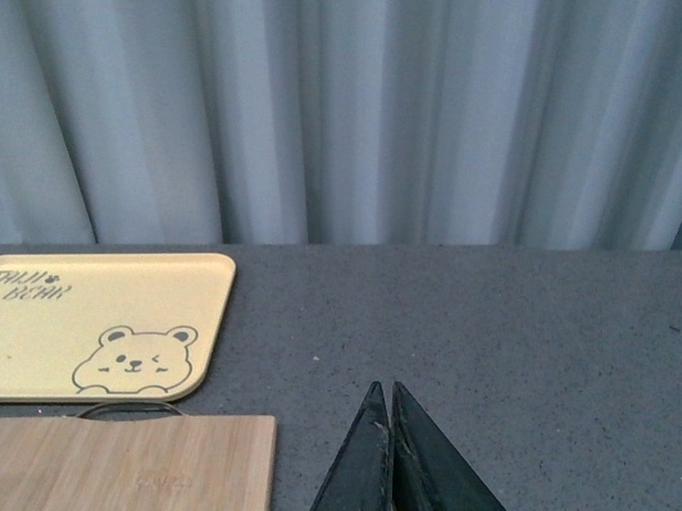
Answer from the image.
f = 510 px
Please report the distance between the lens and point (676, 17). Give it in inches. Approx. 21.3 inches
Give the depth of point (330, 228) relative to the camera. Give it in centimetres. Approx. 67.7 centimetres
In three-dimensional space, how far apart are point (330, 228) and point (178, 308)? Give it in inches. Approx. 9.1 inches
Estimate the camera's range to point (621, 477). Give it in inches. Approx. 14.3 inches
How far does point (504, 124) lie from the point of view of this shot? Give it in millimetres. Approx. 581 millimetres
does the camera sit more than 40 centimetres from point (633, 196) Yep
